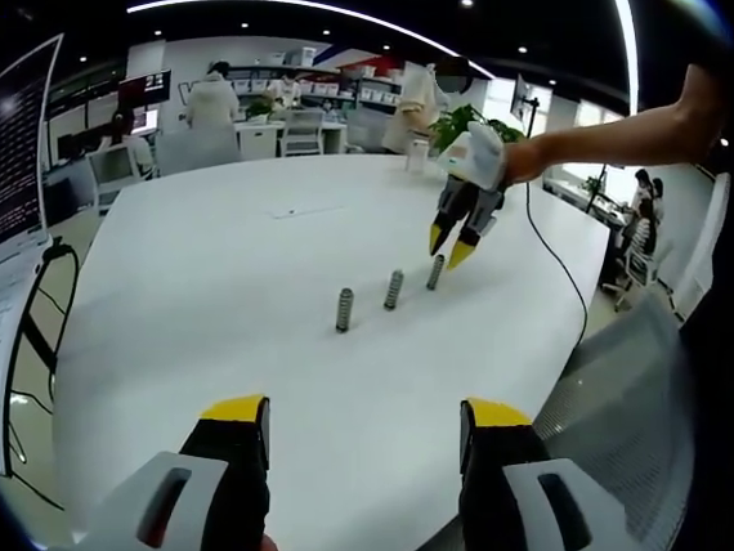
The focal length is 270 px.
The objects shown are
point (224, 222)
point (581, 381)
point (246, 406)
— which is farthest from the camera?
point (224, 222)

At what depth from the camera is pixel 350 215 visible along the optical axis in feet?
2.00

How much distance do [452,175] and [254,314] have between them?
327 millimetres

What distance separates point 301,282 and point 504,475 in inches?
14.27

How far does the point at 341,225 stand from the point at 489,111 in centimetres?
614.1

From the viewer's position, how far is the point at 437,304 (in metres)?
0.39

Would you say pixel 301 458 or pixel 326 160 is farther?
pixel 326 160

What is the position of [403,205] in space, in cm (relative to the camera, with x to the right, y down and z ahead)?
(10.0, -19.2, 72.3)

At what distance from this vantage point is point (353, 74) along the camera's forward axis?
10.913 ft

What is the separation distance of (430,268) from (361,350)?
0.740ft

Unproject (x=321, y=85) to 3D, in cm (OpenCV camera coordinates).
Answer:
(-94.7, -388.4, 453.4)

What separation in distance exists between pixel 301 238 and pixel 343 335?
0.797 ft

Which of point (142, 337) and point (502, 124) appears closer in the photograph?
point (142, 337)

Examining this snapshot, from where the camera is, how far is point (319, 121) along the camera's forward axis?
278.4 centimetres

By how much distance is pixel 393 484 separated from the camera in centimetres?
17.7

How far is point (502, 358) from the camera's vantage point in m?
0.31

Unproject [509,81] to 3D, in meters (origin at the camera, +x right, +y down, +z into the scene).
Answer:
(3.088, -4.252, 4.220)

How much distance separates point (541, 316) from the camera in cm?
39.6

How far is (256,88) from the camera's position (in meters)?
4.07

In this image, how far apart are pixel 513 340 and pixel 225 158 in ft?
4.51

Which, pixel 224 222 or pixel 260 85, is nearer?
pixel 224 222

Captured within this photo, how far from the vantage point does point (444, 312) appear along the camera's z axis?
37.5 centimetres

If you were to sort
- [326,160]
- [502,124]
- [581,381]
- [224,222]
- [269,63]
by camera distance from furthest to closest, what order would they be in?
1. [269,63]
2. [326,160]
3. [502,124]
4. [224,222]
5. [581,381]
